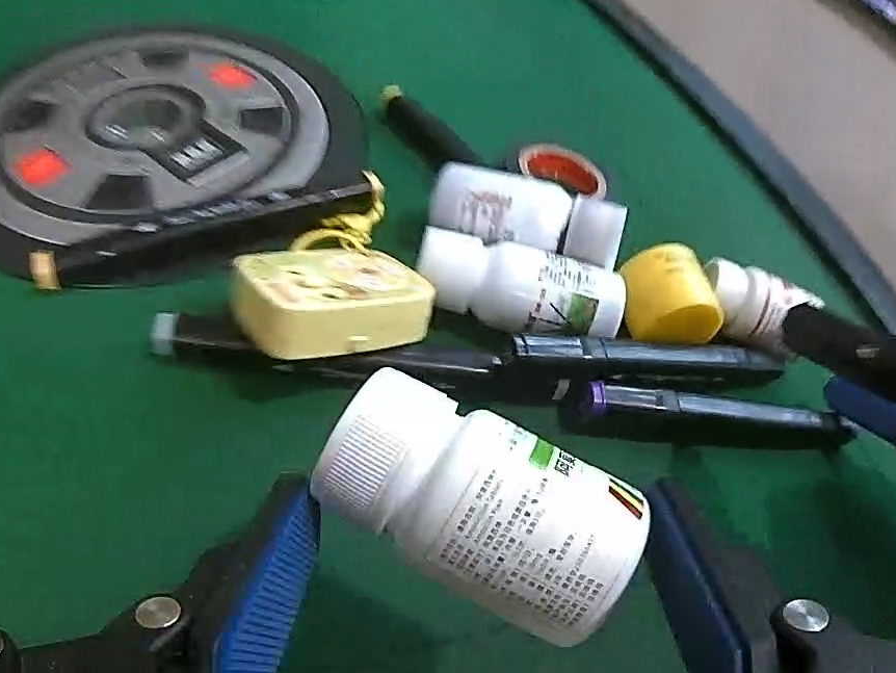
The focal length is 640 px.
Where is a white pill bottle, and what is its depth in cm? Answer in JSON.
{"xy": [515, 522], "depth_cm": 8.9}
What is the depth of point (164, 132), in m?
0.28
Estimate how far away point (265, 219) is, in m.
0.25
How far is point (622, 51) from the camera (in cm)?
53.5
